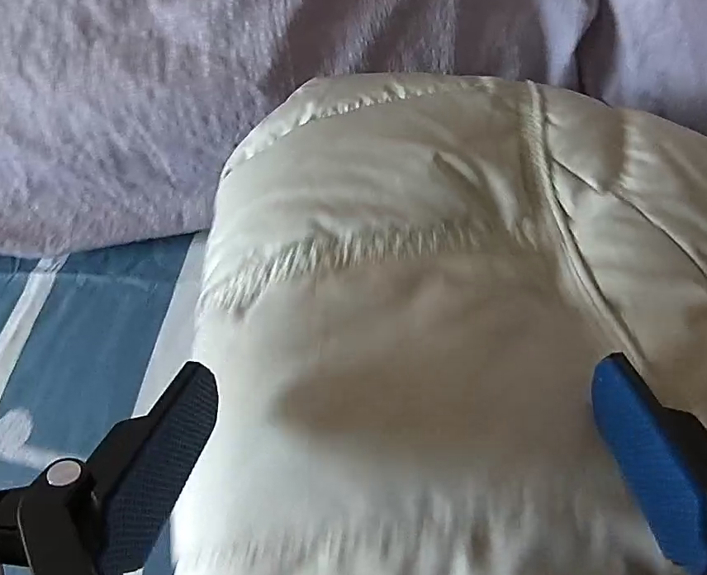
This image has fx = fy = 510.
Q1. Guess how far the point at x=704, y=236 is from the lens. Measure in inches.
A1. The camera is 5.2 in from the point at x=704, y=236.

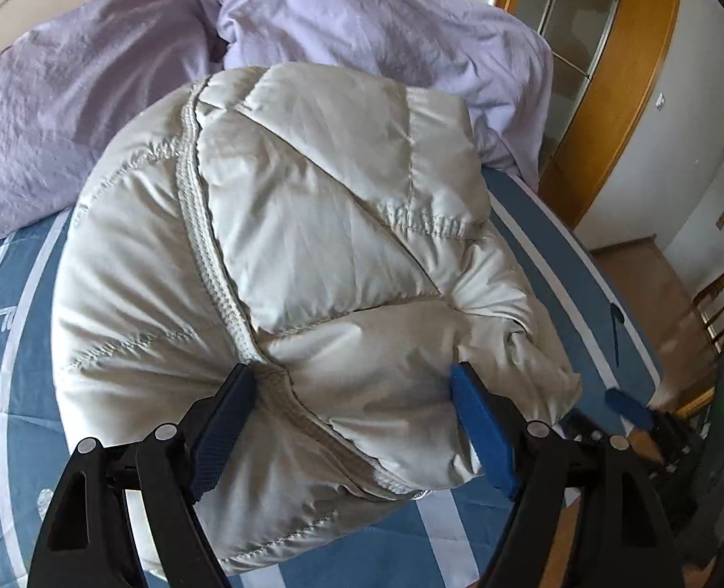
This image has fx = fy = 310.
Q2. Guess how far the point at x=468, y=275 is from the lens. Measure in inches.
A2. The camera is 5.0 in from the point at x=468, y=275.

